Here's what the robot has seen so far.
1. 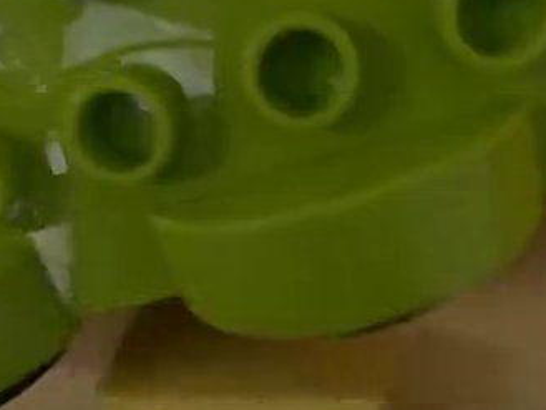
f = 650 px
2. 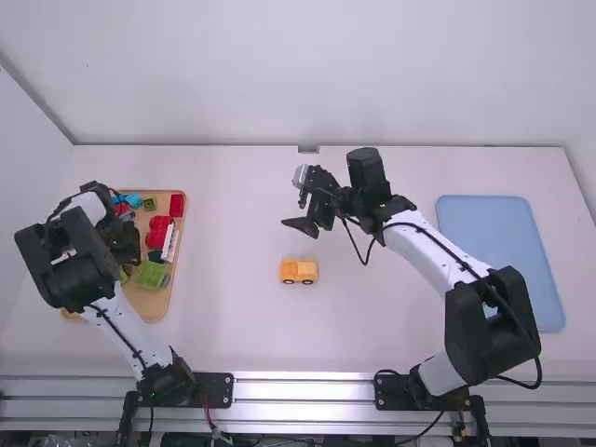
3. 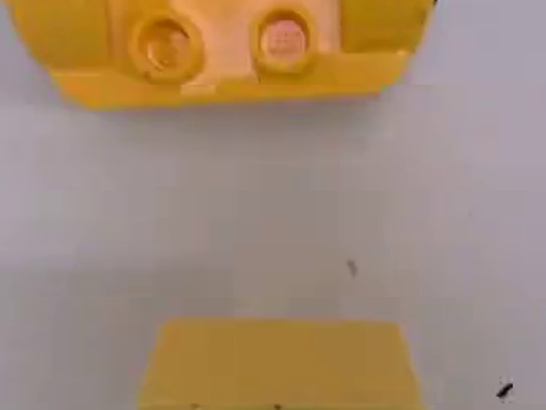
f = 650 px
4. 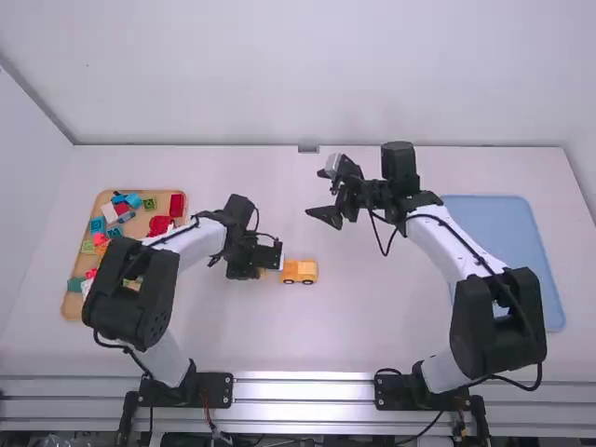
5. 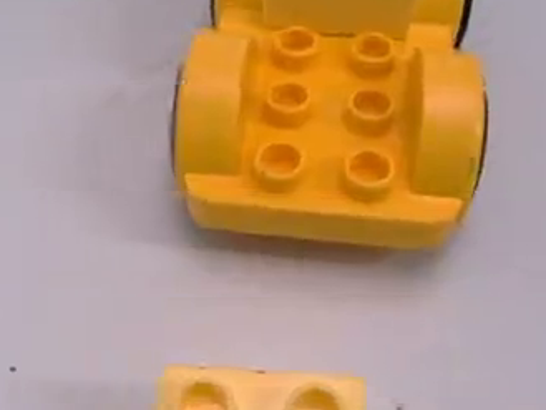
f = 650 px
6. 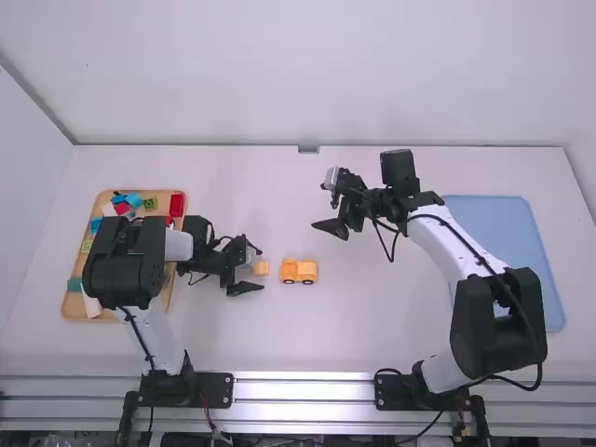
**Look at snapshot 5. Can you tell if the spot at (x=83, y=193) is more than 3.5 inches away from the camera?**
yes

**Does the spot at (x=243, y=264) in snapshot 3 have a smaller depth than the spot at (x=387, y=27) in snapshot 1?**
no

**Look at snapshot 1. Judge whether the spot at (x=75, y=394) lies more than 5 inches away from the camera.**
no

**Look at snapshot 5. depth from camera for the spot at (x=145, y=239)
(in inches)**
5.4 inches

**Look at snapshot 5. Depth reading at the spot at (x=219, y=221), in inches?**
4.9 inches

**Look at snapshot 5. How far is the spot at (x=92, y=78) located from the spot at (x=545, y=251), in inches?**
4.5 inches

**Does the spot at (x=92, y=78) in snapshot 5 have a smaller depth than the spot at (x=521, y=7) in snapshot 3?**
no

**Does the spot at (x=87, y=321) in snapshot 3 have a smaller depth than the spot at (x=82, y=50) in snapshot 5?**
yes

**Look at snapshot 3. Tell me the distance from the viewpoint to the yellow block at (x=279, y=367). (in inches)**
3.2 inches

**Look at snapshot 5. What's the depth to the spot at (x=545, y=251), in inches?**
5.4 inches

